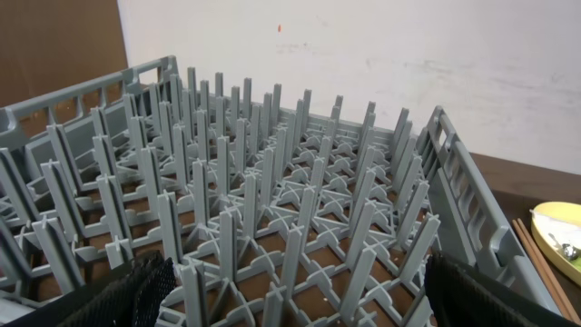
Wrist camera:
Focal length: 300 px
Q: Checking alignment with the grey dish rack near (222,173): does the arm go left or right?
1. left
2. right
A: 1. left
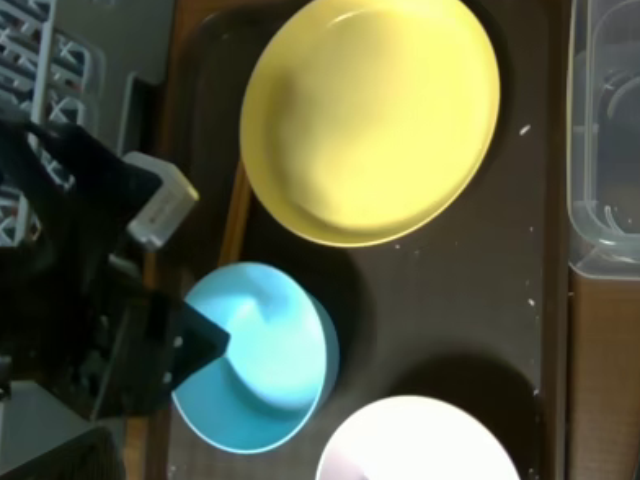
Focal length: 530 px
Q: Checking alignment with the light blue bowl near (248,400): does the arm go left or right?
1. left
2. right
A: 1. left
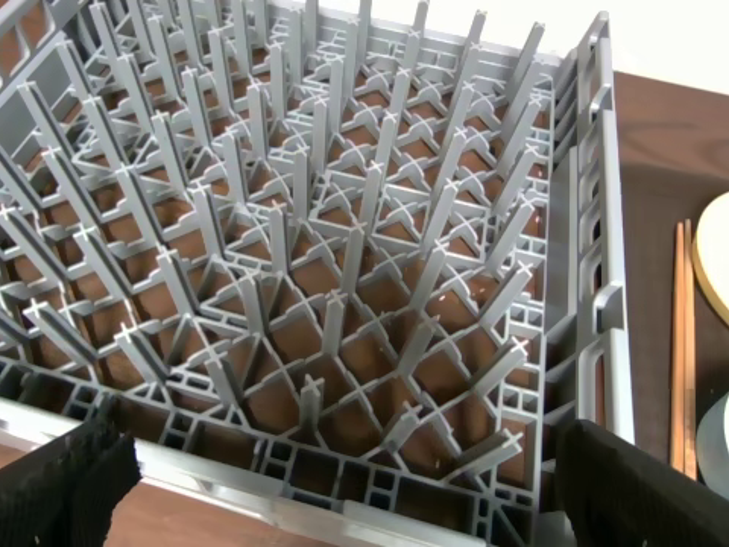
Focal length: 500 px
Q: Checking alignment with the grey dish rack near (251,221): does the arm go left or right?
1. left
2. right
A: 1. left
